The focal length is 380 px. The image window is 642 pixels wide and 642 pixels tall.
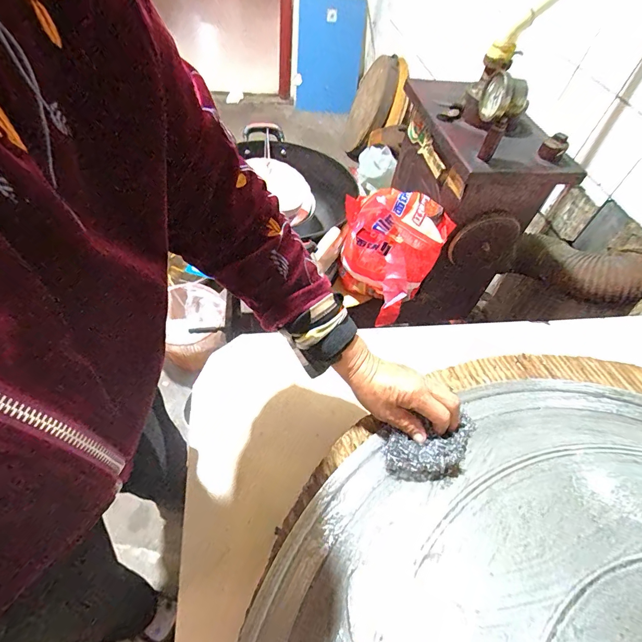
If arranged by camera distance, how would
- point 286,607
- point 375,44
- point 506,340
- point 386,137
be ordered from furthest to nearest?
point 375,44 → point 386,137 → point 506,340 → point 286,607

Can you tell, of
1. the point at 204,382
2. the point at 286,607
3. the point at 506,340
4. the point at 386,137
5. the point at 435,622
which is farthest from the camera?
the point at 386,137

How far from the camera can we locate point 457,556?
0.326 metres

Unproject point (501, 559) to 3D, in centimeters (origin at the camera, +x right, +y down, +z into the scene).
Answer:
(15.5, 20.5, 32.4)

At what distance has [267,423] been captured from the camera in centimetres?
50.8

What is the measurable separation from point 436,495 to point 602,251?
885 millimetres

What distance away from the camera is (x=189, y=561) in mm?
395

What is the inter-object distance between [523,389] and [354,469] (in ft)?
0.836

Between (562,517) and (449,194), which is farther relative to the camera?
(449,194)

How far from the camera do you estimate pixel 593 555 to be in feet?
1.079

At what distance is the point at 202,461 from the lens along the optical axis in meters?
0.463

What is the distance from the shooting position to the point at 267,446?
492 millimetres

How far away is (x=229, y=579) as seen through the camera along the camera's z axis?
0.396 meters

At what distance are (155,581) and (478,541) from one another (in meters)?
0.894

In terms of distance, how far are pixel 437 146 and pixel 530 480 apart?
56.7cm

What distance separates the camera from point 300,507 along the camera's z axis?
383mm

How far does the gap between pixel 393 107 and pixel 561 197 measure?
1.169m

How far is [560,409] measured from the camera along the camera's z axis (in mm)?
471

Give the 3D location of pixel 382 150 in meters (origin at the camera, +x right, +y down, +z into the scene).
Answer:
(0.281, -0.783, 1.737)

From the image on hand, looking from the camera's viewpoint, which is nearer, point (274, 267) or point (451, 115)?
point (274, 267)

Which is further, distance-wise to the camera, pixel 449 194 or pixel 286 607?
pixel 449 194

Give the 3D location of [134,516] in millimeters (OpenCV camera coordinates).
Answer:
(-485, 507, 983)
